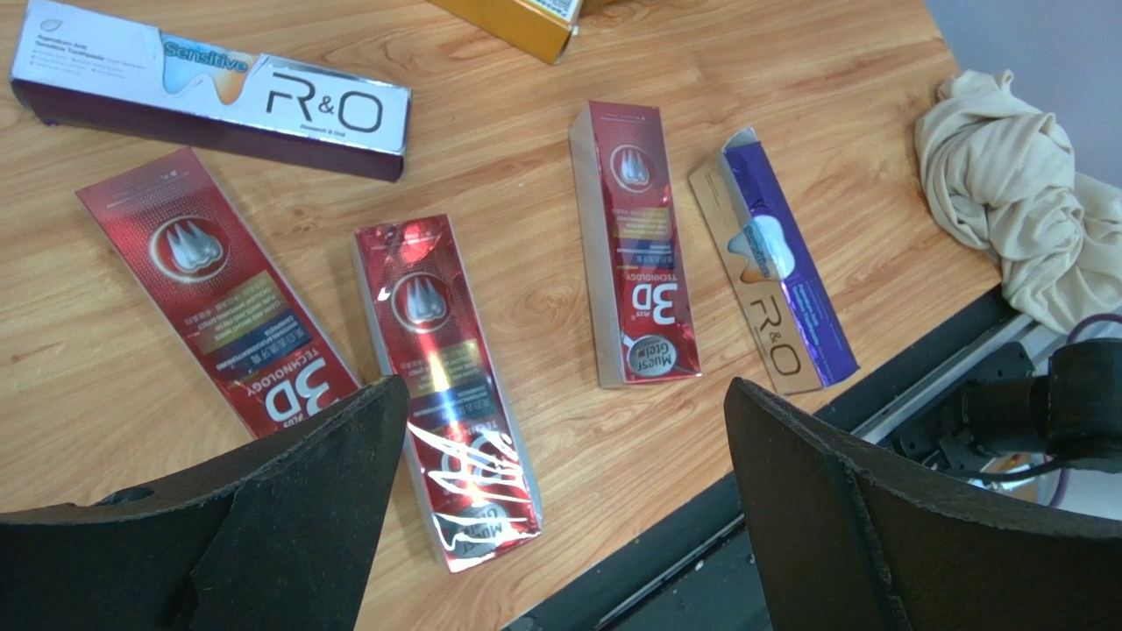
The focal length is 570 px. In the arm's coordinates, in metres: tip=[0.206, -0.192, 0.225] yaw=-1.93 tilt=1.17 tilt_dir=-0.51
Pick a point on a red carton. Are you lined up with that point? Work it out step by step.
Red carton: at (204, 270)
Where the gripper would land if it went straight down: (457, 435)
Error right in the image: about -0.134 m
Error up in the image: about 0.077 m
Image right, in the arm's axes = (cos(yaw), sin(yaw)) = (cos(-1.93), sin(-1.93)) = (-0.352, -0.936)
Image up, in the arm's axes = (-sin(yaw), cos(yaw)) = (0.936, -0.352)
Move = error right * image right + error up * image up = -0.134 * (-0.352, -0.936) + 0.077 * (0.936, -0.352) = (0.119, 0.098) m
New position = tip + move = (0.206, -0.192) + (0.119, 0.098) = (0.325, -0.094) m
Length of the move = sqrt(0.119^2 + 0.098^2) = 0.154 m
Lined up (within 0.02 m)? 0.154 >= 0.02, so no
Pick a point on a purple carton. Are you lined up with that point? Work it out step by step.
Purple carton: at (765, 255)
Where the gripper would land if it went straight down: (457, 435)
Error right in the image: about 0.210 m
Error up in the image: about 0.134 m
Image right, in the arm's axes = (cos(yaw), sin(yaw)) = (cos(-1.93), sin(-1.93)) = (-0.352, -0.936)
Image up, in the arm's axes = (-sin(yaw), cos(yaw)) = (0.936, -0.352)
Move = error right * image right + error up * image up = 0.210 * (-0.352, -0.936) + 0.134 * (0.936, -0.352) = (0.052, -0.244) m
New position = tip + move = (0.206, -0.192) + (0.052, -0.244) = (0.258, -0.436) m
Length of the move = sqrt(0.052^2 + (-0.244)^2) = 0.249 m
Lined up (within 0.02 m)? 0.249 >= 0.02, so no
